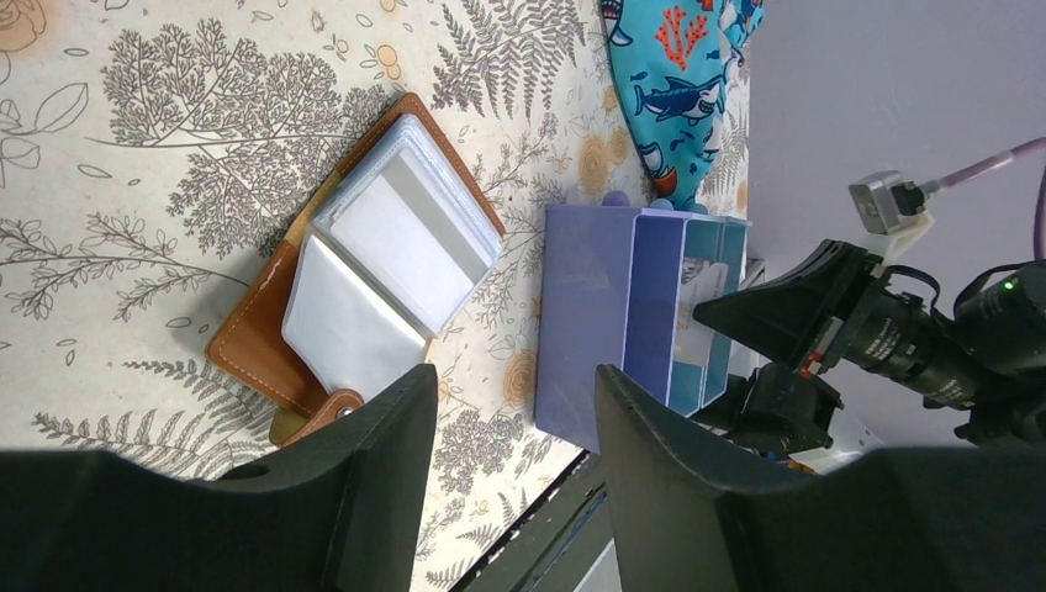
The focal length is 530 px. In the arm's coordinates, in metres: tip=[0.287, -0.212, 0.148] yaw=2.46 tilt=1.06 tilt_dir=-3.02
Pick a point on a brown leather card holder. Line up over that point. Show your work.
Brown leather card holder: pixel (248, 350)
Where the gripper would land: (302, 313)
Error right in the picture: about -0.023 m
Error up in the picture: about -0.012 m
Picture right, in the arm's axes = (cos(yaw), sin(yaw)) = (cos(2.46), sin(2.46)) = (-0.777, 0.630)
Picture up, in the arm's axes = (-sin(yaw), cos(yaw)) = (-0.630, -0.777)
Move = error right * picture right + error up * picture up = -0.023 * (-0.777, 0.630) + (-0.012) * (-0.630, -0.777) = (0.025, -0.005) m
Goal = tip + move = (0.287, -0.212) + (0.025, -0.005) = (0.312, -0.217) m
Length of the move = sqrt(0.025^2 + (-0.005)^2) = 0.025 m
Lined up already (within 0.02 m)? 0.025 >= 0.02, so no
